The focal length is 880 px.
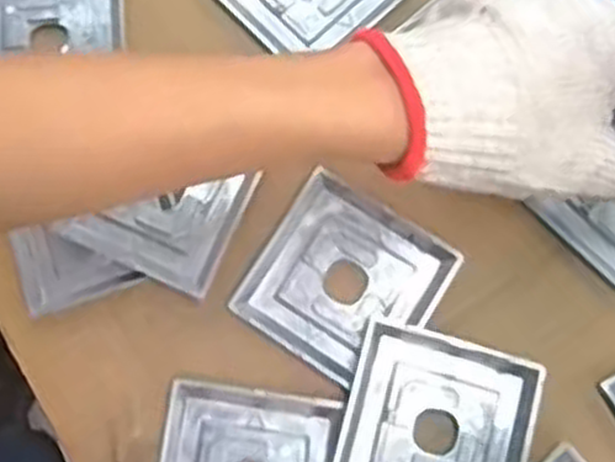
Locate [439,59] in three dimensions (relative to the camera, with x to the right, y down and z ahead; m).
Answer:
(0.054, -0.070, 0.357)

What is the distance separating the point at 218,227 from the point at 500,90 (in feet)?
0.59

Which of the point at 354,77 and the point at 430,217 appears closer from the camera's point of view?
the point at 354,77

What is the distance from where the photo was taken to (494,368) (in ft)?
1.49

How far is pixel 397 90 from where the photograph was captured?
0.35 meters

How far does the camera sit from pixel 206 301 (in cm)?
46.2

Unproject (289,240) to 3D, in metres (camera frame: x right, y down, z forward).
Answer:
(-0.010, 0.005, 0.471)

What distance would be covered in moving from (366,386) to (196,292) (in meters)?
0.10

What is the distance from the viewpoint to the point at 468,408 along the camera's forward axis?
45.1 centimetres

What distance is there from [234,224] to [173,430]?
0.11m

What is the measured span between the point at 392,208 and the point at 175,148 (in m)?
0.17

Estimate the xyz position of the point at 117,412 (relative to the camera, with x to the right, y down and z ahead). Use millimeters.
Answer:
(-97, 92, 455)

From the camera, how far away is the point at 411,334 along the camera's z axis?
45.5 cm

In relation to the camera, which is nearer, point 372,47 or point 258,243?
point 372,47

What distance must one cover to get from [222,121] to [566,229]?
22.4 cm

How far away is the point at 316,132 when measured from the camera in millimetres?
348

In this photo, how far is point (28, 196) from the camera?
0.33 m

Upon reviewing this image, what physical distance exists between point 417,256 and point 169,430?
0.16m

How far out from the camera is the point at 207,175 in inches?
13.96

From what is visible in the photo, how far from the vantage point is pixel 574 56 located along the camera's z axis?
346 millimetres
